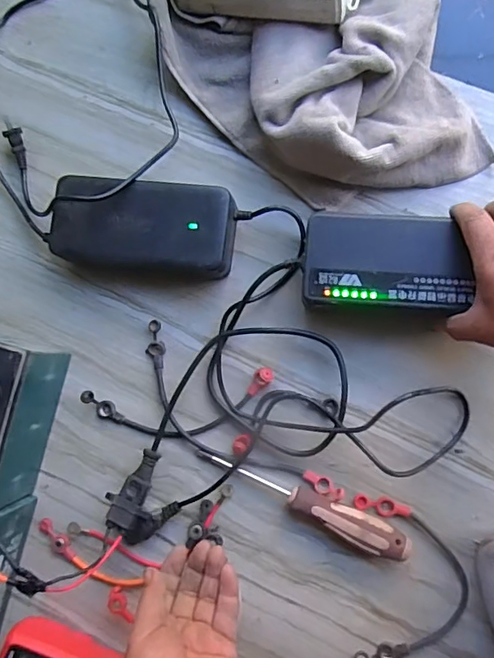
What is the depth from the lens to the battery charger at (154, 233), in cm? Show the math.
Edge pixels: (52, 215), (234, 236)
Real span across the line of sight: about 17.7 cm
Span in pixels = sqrt((234 - 52)^2 + (236 - 215)^2) = 183 px
Focal length: about 510 px
Depth = focal length * real span / span in pixels = 510 * 17.7 / 183 = 49.3 cm
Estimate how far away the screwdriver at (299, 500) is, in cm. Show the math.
Edge pixels: (207, 453), (394, 560)
Real span across the line of sight: about 19.6 cm
Span in pixels = sqrt((394 - 207)^2 + (560 - 453)^2) = 215 px
Depth = focal length * real span / span in pixels = 510 * 19.6 / 215 = 46.5 cm
